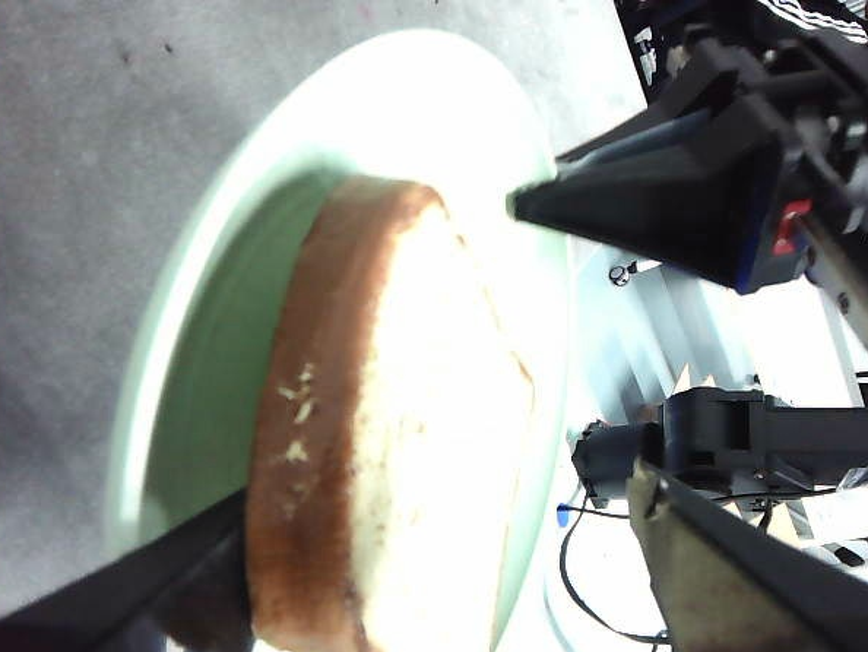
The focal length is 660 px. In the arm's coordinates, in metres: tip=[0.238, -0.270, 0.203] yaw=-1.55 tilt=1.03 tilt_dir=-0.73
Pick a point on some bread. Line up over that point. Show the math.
Bread: pixel (392, 439)
Going straight down, the gripper lands at: (459, 485)
Offset right in the image ≈ -0.027 m
Offset up in the image ≈ 0.005 m
Image right, in the arm's axes = (cos(yaw), sin(yaw)) = (cos(-1.55), sin(-1.55)) = (0.021, -1.000)
Image up, in the arm's axes = (-sin(yaw), cos(yaw)) = (1.000, 0.021)
Move = offset right * image right + offset up * image up = -0.027 * (0.021, -1.000) + 0.005 * (1.000, 0.021) = (0.004, 0.027) m
Goal = tip + move = (0.238, -0.270) + (0.004, 0.027) = (0.242, -0.243) m
Distance to move = sqrt(0.004^2 + 0.027^2) = 0.027 m
Lined up before moving (within 0.02 m)? 0.027 >= 0.02, so no
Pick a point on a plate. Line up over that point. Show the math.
Plate: pixel (202, 366)
Going straight down, the gripper lands at: (459, 485)
Offset right in the image ≈ -0.055 m
Offset up in the image ≈ 0.013 m
Image right, in the arm's axes = (cos(yaw), sin(yaw)) = (cos(-1.55), sin(-1.55)) = (0.021, -1.000)
Image up, in the arm's axes = (-sin(yaw), cos(yaw)) = (1.000, 0.021)
Move = offset right * image right + offset up * image up = -0.055 * (0.021, -1.000) + 0.013 * (1.000, 0.021) = (0.012, 0.055) m
Goal = tip + move = (0.238, -0.270) + (0.012, 0.055) = (0.250, -0.215) m
Distance to move = sqrt(0.012^2 + 0.055^2) = 0.056 m
Lined up before moving (within 0.02 m)? 0.056 >= 0.02, so no
